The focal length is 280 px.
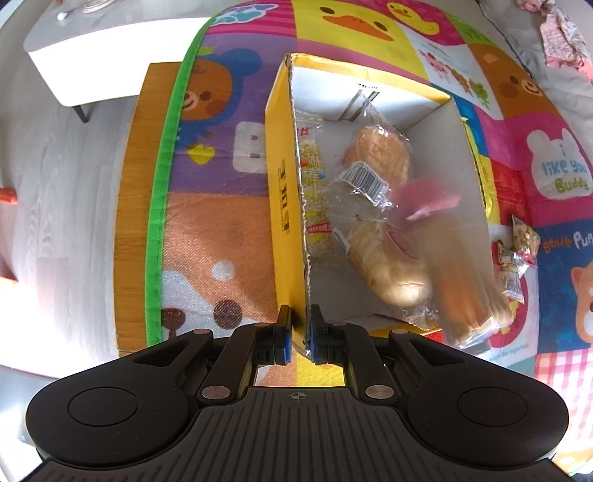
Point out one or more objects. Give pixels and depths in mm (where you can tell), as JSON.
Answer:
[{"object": "yellow box", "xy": [282, 193]}, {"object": "mat", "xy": [222, 208], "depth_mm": 204}, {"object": "loose snacks", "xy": [517, 256], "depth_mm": 273}]

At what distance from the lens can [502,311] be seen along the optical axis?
5.92 inches

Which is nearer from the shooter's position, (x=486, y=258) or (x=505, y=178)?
(x=486, y=258)

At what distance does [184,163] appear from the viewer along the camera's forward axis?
199mm

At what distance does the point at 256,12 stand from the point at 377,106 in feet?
0.720

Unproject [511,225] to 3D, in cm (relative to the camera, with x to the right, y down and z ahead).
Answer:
(30.3, -2.8, 30.6)

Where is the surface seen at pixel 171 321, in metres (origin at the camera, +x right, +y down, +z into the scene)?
(-0.091, 0.055, 0.181)

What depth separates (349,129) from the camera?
0.218m

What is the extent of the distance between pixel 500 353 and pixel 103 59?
0.863 m

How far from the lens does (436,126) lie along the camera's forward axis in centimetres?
20.3

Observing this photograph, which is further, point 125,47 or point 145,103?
point 125,47

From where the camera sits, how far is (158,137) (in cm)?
19.8

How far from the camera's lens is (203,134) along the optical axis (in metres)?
0.206

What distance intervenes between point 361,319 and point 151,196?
181 mm

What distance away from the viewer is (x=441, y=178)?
20.4cm

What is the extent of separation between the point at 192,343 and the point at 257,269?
0.125 meters

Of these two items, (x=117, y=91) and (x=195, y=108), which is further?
(x=117, y=91)

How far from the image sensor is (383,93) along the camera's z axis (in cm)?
19.0
